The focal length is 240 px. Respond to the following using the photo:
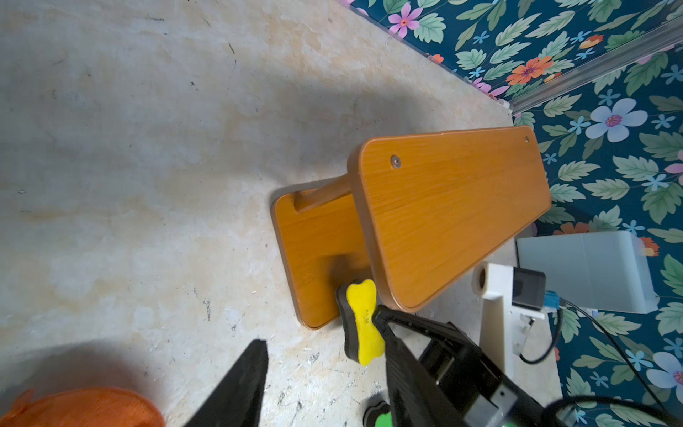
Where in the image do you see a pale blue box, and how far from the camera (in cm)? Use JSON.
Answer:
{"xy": [584, 269], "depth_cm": 45.6}

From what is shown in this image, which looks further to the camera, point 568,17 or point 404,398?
point 568,17

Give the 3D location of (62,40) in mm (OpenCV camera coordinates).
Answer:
(-208, -128, 184)

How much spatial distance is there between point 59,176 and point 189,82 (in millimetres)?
125

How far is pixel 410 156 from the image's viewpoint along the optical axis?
0.506 ft

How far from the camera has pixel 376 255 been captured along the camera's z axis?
132 mm

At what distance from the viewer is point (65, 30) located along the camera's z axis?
187 mm

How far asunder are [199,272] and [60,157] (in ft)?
0.409

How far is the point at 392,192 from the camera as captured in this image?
141mm

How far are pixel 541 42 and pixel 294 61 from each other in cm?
55.7

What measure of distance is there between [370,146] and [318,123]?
188mm

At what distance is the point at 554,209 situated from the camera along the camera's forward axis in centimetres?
63.7

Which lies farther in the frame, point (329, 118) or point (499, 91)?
point (499, 91)

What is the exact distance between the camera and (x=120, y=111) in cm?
19.7

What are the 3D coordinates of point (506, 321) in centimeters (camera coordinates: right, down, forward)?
(14.1, 8.0, 19.0)

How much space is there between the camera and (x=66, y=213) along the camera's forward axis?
0.559ft

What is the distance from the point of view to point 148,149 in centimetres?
20.3

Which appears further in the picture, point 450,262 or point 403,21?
point 403,21
